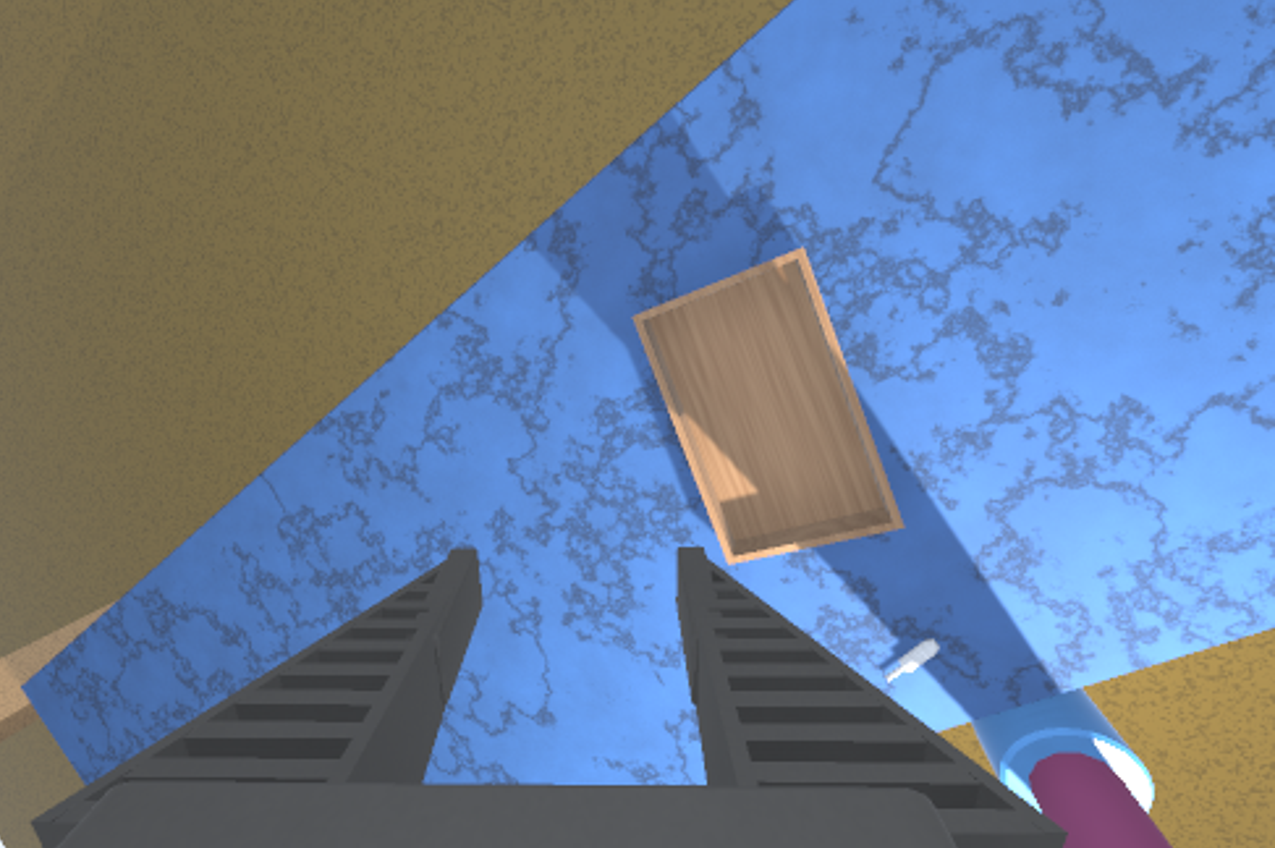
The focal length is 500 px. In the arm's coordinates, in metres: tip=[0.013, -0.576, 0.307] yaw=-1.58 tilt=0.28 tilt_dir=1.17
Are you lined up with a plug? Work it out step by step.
Plug: at (915, 658)
Going straight down, the gripper lands at: (706, 364)
Gap right in the picture ≈ 0.161 m
Gap up in the picture ≈ -0.223 m
Picture right, in the arm's axes = (cos(yaw), sin(yaw)) = (cos(-1.58), sin(-1.58)) = (-0.009, -1.000)
Picture up, in the arm's axes = (-sin(yaw), cos(yaw)) = (1.000, -0.009)
Move = gap right × picture right + gap up × picture up = 0.161 × (-0.009, -1.000) + (-0.223) × (1.000, -0.009) = (-0.224, -0.159) m
Goal = tip + move = (0.013, -0.576) + (-0.224, -0.159) = (-0.211, -0.735) m
Distance to move = √((-0.224)² + (-0.159)²) = 0.275 m
Lined up (within 0.02 m)? 0.275 ≥ 0.02, so no
